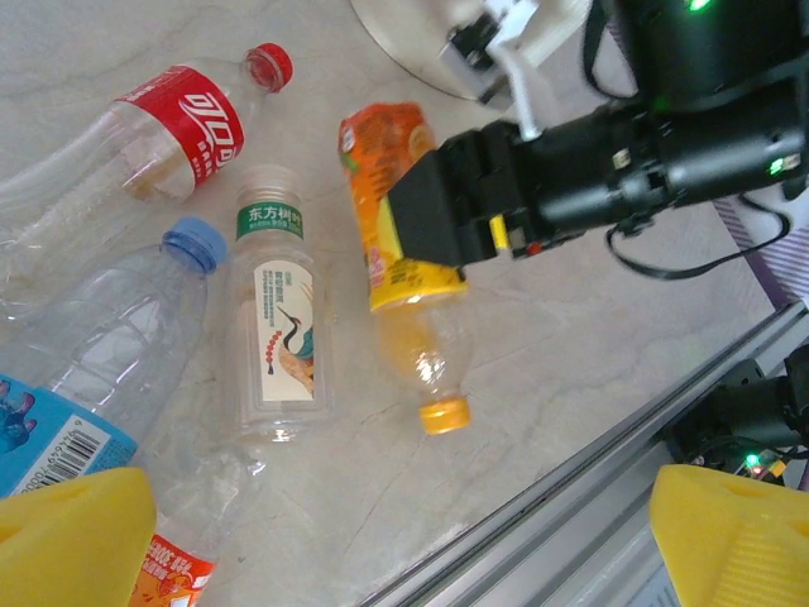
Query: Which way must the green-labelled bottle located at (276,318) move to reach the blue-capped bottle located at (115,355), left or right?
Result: left
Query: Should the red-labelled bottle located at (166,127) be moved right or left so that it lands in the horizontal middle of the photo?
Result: right
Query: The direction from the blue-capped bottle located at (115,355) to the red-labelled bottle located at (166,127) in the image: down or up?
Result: up
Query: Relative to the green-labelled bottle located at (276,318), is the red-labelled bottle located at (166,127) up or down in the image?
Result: up
